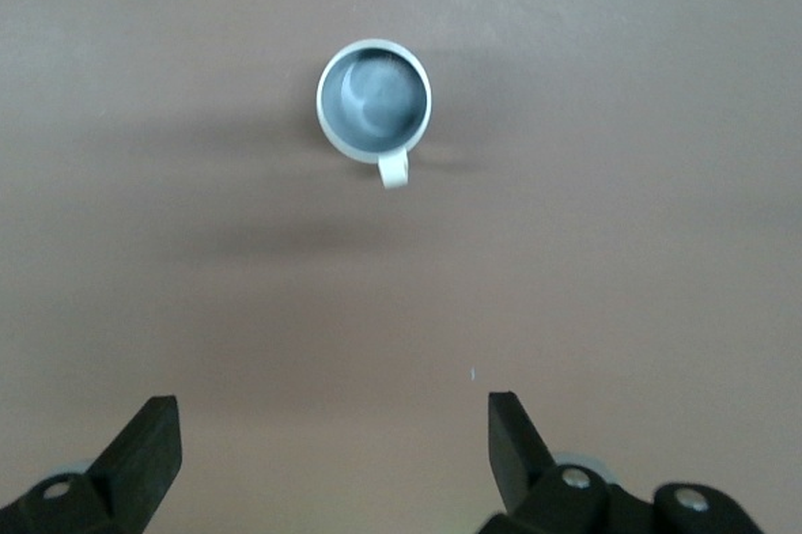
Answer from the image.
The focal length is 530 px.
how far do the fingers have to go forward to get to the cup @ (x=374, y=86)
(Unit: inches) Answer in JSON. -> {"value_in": 12.6}
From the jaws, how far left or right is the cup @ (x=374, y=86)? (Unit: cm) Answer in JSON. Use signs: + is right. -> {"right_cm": 1.7}
